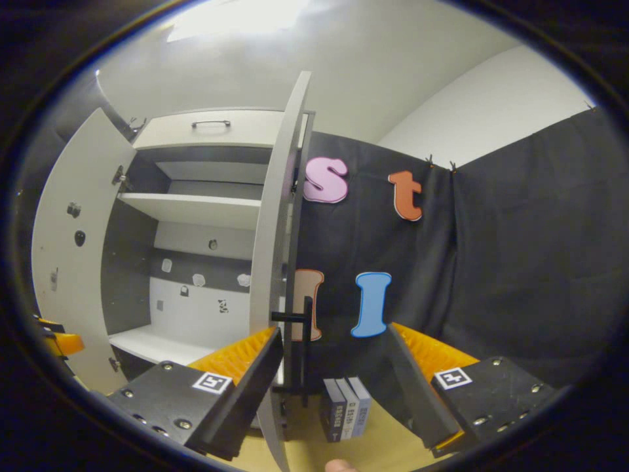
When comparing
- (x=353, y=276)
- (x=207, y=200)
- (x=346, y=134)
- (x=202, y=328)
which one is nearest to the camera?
(x=207, y=200)

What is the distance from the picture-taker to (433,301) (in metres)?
0.877

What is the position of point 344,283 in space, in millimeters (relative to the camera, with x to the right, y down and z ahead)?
(124, 222, 835)

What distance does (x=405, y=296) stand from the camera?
879 mm

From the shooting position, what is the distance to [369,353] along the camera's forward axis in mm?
795

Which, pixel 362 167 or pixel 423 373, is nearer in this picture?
pixel 423 373

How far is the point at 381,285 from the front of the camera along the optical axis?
86.6 cm

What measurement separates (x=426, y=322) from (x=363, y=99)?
2.219 metres

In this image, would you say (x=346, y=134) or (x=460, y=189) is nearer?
(x=460, y=189)

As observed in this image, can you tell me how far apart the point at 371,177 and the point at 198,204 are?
0.802 metres

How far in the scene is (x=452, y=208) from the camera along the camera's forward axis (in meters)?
1.016

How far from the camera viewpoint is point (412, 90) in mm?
1414

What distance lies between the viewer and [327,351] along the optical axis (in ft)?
2.493

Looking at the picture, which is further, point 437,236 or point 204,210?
point 437,236

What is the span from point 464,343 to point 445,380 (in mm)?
1041

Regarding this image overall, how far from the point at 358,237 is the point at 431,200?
51.3 cm

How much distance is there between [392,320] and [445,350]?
889 millimetres

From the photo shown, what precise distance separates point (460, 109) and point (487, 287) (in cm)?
148.4

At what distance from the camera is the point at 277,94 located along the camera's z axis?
62.78 inches

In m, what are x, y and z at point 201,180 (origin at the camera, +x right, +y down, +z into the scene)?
(-0.430, -0.238, 0.692)

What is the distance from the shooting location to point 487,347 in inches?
21.91

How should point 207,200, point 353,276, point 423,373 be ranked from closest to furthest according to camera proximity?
point 423,373 < point 207,200 < point 353,276

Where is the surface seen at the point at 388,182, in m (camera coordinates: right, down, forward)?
(0.370, -0.310, 0.988)
